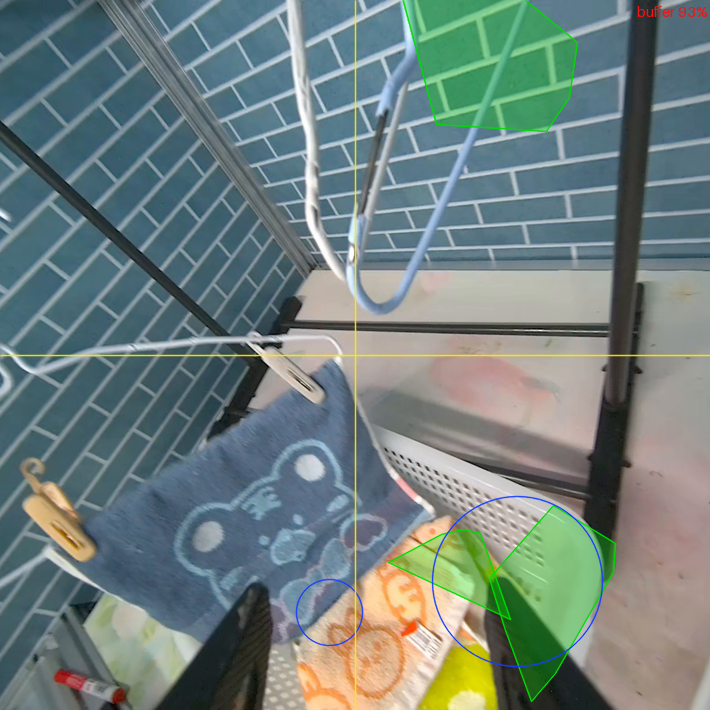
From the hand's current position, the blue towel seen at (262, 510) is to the left.
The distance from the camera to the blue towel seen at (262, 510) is 34.5 centimetres.
